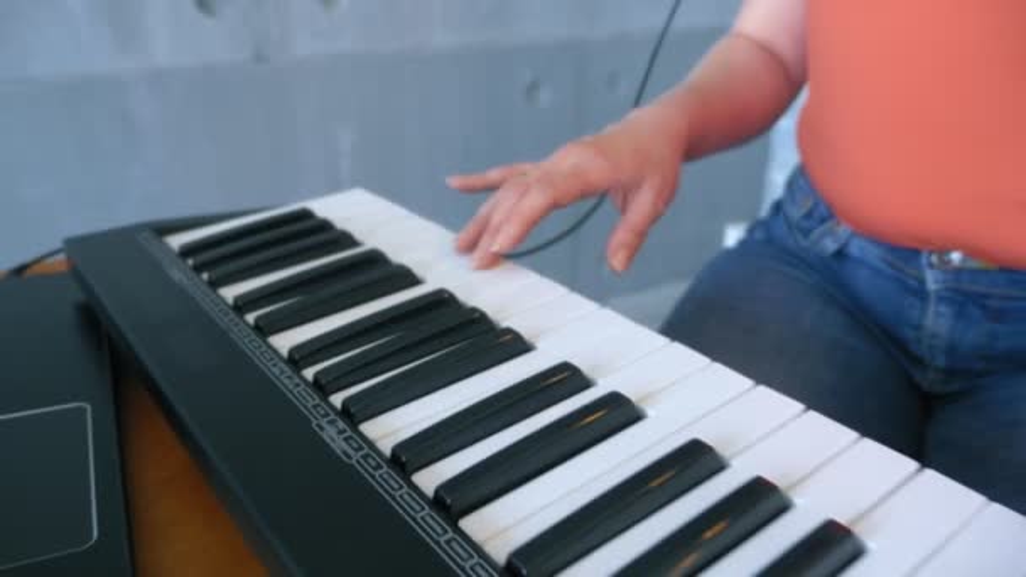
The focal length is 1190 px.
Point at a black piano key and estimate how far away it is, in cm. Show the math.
Pixel: (537, 452)
Edges: (439, 505), (631, 402)
Apparent size = sqrt((631 - 439)**2 + (505 - 402)**2) = 218 px
Actual size ~ 7.5 cm
Distance = focal length * actual size / apparent size = 1190 * 7.5 / 218 = 40.9 cm
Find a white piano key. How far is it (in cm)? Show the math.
Pixel: (571, 353)
Edges: (378, 441), (702, 356)
Apparent size = sqrt((702 - 378)**2 + (441 - 356)**2) = 335 px
Actual size ~ 13.0 cm
Distance = focal length * actual size / apparent size = 1190 * 13.0 / 335 = 46.2 cm
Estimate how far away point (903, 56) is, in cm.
53.3
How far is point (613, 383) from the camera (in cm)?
44.0
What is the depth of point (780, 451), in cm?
40.7
